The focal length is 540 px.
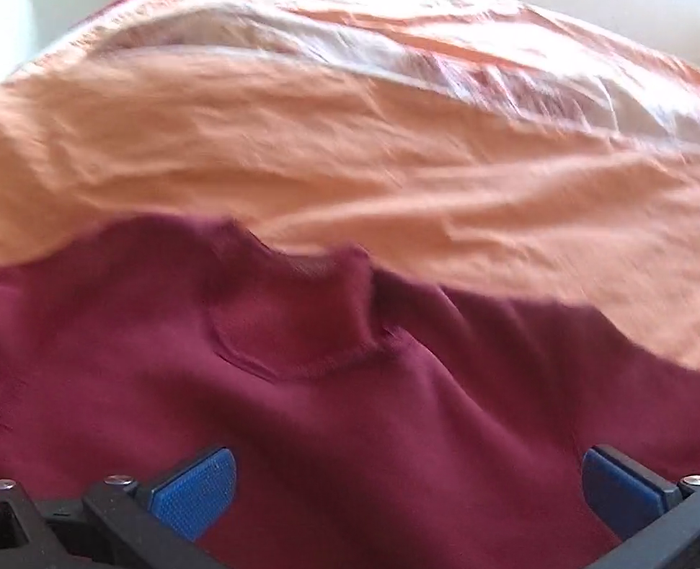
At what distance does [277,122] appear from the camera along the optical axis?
1.401 ft

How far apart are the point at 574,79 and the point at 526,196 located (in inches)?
12.71

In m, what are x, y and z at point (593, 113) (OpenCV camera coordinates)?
(0.280, -0.206, 0.571)

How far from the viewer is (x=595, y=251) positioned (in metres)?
0.390

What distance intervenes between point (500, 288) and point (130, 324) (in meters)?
0.243

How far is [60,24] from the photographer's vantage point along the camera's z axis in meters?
1.861

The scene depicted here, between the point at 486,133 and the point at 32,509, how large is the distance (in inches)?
18.49

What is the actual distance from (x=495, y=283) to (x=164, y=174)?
0.255 metres

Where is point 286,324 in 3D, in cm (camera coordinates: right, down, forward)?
(-3.8, 2.4, 32.4)

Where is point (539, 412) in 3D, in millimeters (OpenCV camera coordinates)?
(105, 71, 283)

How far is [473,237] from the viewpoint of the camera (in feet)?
1.257

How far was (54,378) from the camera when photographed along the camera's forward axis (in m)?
0.291

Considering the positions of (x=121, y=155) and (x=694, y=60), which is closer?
(x=121, y=155)

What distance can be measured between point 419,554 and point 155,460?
0.141 metres

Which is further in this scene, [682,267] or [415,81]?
[415,81]

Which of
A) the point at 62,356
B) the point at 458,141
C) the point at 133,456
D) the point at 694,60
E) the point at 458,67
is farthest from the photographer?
the point at 694,60

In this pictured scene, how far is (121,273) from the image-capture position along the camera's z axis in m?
0.332

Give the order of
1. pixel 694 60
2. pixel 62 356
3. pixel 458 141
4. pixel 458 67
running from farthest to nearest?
pixel 694 60 → pixel 458 67 → pixel 458 141 → pixel 62 356

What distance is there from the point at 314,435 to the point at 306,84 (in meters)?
0.318

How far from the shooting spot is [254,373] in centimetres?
28.8

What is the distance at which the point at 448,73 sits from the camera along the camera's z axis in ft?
1.882

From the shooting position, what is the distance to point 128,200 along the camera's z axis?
38.0cm
